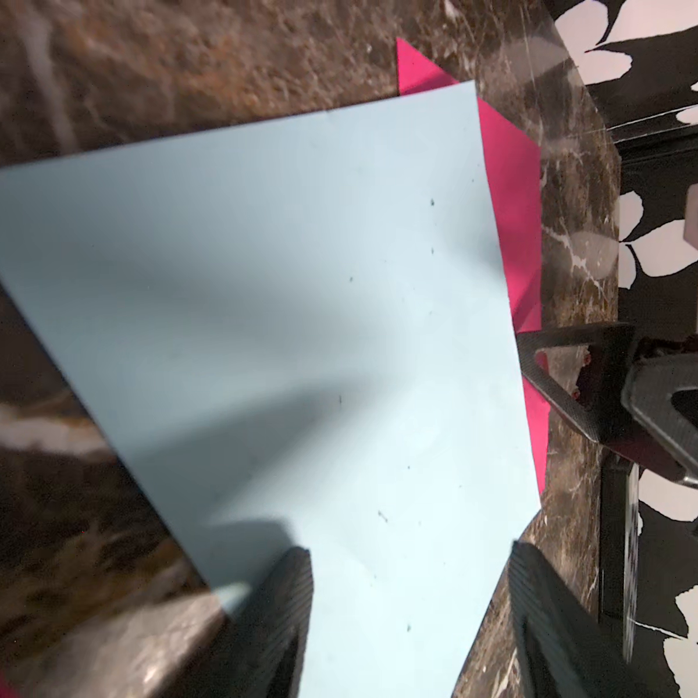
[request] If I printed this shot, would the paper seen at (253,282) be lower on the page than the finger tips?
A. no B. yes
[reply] A. no
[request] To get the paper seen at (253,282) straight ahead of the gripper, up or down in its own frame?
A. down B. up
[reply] B. up
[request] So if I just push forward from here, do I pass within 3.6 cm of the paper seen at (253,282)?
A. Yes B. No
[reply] B. No
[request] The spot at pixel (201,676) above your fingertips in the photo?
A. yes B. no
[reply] B. no
